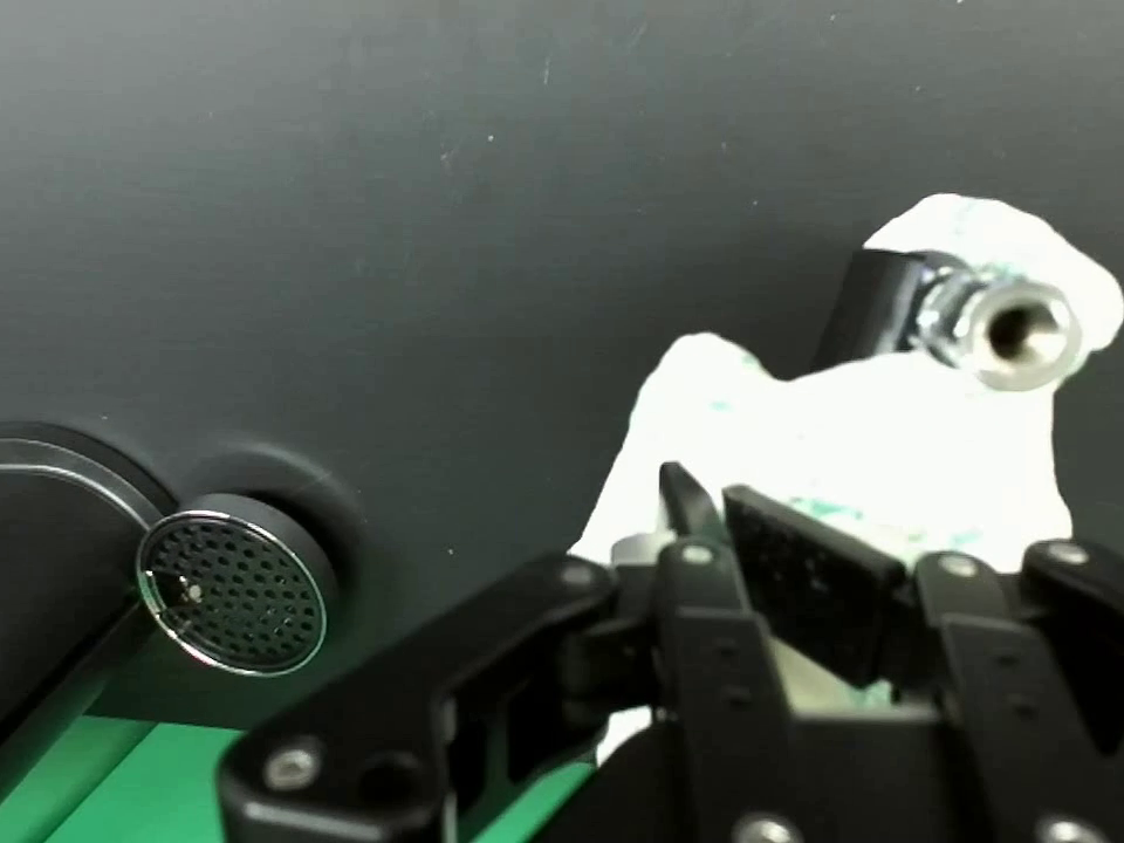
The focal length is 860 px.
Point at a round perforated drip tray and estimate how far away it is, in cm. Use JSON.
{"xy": [232, 563], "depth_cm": 37.2}
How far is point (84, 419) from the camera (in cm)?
39.4
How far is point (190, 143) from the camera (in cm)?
32.3
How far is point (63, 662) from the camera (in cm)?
34.8
